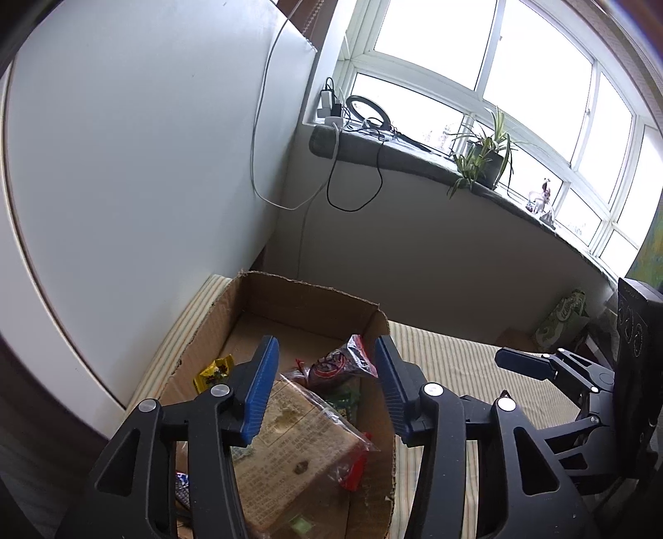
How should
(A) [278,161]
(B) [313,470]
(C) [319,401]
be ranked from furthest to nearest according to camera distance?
(A) [278,161]
(C) [319,401]
(B) [313,470]

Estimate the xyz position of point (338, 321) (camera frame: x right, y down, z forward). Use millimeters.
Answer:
(14, 52, 291)

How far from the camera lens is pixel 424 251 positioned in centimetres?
68.4

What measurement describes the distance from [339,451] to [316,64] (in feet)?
2.29

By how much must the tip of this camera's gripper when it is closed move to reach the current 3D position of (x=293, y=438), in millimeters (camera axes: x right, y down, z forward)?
(-22, 74, 15)

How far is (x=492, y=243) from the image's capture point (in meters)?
0.64

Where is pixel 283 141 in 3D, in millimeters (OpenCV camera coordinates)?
(-93, -291, 493)

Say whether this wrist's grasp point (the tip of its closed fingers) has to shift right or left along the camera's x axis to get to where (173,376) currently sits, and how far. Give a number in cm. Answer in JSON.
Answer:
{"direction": "left", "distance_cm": 11.4}

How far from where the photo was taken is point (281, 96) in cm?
37.1

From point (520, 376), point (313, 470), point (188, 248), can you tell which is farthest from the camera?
point (520, 376)

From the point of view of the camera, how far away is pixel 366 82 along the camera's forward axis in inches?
40.57

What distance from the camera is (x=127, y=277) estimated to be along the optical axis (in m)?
0.16

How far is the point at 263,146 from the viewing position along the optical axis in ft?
1.29

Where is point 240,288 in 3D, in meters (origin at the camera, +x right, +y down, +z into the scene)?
(-0.095, 0.014, 0.270)

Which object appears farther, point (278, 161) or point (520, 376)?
point (278, 161)

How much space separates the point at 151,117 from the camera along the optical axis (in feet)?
0.42

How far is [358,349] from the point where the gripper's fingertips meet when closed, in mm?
120

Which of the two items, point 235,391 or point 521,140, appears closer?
point 235,391

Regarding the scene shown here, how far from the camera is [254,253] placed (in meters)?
0.56

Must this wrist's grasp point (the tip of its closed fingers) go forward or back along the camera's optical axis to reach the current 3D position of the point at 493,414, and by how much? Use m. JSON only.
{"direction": "back", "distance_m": 0.069}

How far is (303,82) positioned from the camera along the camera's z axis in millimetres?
452

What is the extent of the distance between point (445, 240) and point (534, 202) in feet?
1.68

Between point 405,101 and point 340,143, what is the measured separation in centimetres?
85.4

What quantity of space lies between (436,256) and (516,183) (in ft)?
3.60

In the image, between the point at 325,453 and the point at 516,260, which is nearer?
the point at 325,453

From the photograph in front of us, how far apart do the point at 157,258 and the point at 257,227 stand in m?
0.34

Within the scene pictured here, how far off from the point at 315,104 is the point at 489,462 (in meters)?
0.76
